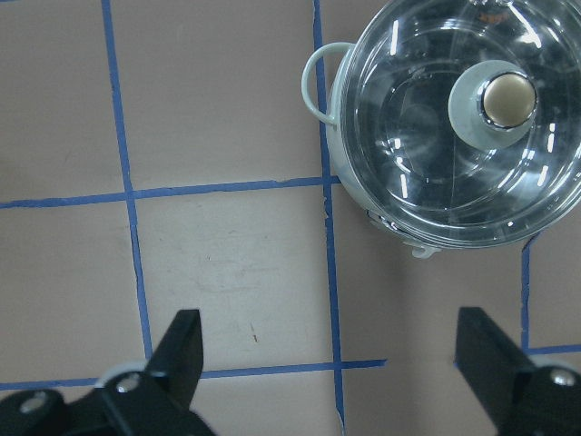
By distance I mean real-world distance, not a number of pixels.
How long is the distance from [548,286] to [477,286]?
0.089 metres

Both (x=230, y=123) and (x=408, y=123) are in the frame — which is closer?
(x=408, y=123)

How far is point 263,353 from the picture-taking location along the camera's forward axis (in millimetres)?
541

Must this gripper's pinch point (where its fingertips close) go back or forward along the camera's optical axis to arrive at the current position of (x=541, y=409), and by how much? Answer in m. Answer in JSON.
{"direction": "back", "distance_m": 0.072}

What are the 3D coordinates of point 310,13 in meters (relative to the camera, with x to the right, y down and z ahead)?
(0.015, -0.232, 0.485)

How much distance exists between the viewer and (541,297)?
531mm

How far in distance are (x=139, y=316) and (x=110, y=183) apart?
169 millimetres

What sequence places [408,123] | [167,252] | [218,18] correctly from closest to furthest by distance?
1. [408,123]
2. [218,18]
3. [167,252]

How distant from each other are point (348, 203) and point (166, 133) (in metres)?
0.231

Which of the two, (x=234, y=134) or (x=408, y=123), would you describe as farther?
(x=234, y=134)

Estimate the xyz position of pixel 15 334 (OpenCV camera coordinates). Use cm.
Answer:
(-35.8, 15.0, 53.7)

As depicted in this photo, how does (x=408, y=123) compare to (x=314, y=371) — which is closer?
(x=408, y=123)

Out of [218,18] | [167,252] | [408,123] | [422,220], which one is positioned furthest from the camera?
[167,252]

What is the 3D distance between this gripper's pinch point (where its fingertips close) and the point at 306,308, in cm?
38.1

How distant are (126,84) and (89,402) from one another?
0.467 m

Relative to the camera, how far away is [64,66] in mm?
493

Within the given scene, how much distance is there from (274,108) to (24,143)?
301 mm

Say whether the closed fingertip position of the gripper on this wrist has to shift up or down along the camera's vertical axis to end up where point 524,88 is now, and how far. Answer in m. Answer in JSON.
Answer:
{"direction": "up", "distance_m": 0.131}

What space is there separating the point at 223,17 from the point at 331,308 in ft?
1.209

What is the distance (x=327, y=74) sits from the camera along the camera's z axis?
19.45 inches

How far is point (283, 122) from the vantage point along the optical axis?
0.501 m

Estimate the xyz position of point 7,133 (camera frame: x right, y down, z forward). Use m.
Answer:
(-0.345, -0.099, 0.503)

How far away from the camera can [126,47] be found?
490 mm

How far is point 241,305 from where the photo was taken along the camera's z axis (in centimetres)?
53.2

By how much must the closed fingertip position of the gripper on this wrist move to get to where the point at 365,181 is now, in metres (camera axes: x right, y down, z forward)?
(0.047, -0.069, 0.213)

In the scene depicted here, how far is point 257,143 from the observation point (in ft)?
1.656

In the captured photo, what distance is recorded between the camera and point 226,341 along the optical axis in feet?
1.767
